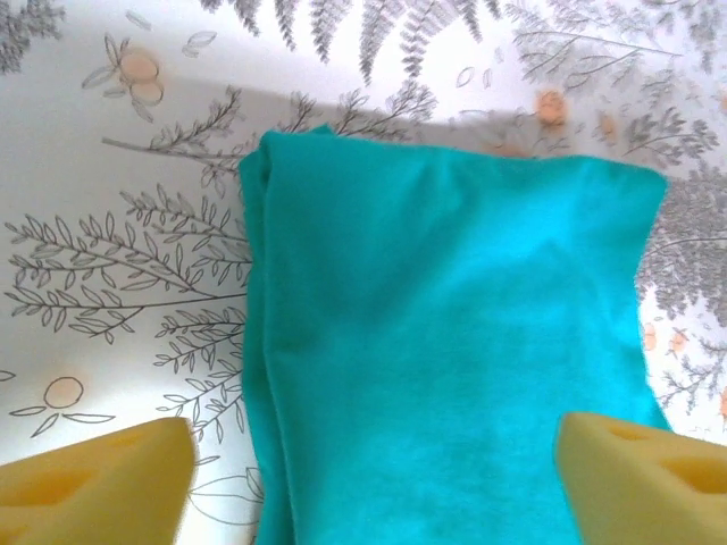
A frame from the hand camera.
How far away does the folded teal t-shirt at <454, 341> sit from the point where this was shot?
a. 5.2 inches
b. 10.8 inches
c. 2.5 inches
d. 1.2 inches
a. 5.2 inches

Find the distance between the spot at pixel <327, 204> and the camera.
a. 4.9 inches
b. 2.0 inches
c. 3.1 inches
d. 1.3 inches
a. 4.9 inches

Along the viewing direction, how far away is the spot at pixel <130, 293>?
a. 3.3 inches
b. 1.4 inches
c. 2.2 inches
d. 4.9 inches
d. 4.9 inches

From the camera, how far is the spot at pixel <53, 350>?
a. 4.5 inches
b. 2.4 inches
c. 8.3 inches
a. 4.5 inches

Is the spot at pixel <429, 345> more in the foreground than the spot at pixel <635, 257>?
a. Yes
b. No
a. Yes

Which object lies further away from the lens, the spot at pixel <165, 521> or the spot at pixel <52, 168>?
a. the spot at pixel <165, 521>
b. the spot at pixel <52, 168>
b. the spot at pixel <52, 168>

